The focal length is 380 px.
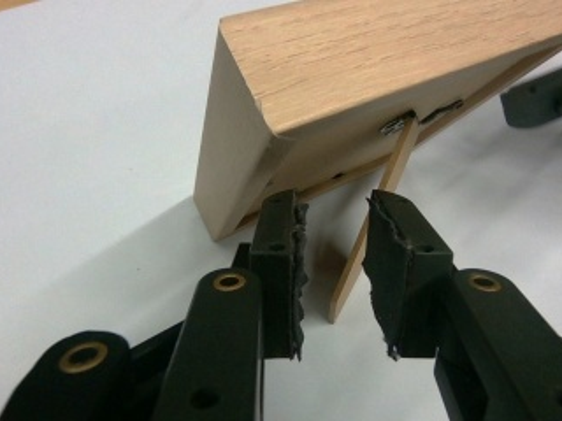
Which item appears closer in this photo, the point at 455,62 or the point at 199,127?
the point at 455,62

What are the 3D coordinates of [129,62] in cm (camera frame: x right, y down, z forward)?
(-10.1, -9.9, 25.8)

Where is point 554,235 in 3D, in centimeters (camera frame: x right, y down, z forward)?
(14.7, 1.4, 19.8)

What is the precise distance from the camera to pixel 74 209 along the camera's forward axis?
19.1cm

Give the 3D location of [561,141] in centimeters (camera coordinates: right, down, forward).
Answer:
(18.4, -4.6, 24.0)

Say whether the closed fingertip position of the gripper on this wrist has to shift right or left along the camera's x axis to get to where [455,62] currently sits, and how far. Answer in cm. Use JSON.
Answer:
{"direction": "right", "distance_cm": 2.6}

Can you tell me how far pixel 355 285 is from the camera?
0.175m

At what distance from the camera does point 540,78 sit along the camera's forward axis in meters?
0.155

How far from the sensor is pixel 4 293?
0.165 metres

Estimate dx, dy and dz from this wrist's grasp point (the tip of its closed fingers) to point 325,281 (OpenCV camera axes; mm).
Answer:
(6, 25, 63)

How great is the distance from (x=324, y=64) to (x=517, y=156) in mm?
204

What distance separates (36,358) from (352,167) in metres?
0.158

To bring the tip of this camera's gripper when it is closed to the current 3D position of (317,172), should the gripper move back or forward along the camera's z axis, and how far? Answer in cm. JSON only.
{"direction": "forward", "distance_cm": 4.3}

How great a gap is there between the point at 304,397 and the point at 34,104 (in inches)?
8.73

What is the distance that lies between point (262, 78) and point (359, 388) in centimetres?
12.7

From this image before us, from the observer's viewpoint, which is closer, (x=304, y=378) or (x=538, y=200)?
(x=304, y=378)

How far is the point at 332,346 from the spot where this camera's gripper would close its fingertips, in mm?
68

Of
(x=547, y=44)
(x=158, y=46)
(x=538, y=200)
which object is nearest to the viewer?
(x=547, y=44)

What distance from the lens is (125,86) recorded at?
0.800 ft

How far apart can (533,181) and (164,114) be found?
224 millimetres

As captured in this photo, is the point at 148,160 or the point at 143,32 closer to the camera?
the point at 148,160

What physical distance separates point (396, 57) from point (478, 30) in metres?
0.027

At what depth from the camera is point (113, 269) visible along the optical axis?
17.4cm

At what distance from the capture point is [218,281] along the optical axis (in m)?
0.070

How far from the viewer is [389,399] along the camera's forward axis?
5.83 inches

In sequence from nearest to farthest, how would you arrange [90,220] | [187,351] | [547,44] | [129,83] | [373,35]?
[187,351]
[373,35]
[547,44]
[90,220]
[129,83]

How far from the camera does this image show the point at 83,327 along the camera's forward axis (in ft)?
0.521
